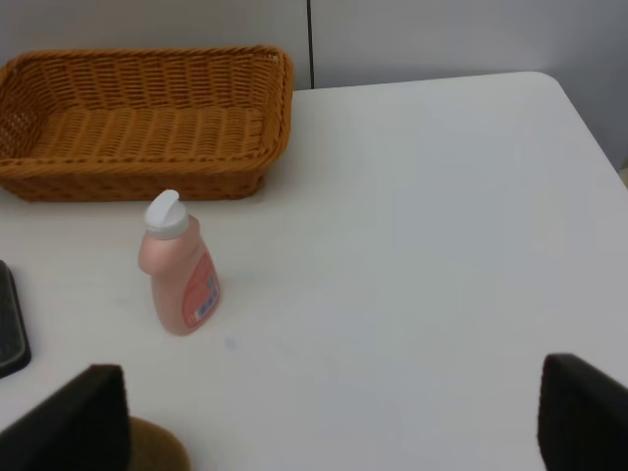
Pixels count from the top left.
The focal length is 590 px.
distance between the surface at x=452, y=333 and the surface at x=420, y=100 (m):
0.31
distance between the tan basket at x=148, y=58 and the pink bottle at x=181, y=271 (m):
0.31
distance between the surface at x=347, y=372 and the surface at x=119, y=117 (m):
0.41
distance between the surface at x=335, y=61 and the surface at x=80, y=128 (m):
0.29
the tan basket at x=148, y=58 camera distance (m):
0.62
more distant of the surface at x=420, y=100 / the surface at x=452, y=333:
surface at x=420, y=100
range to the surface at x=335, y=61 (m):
0.68
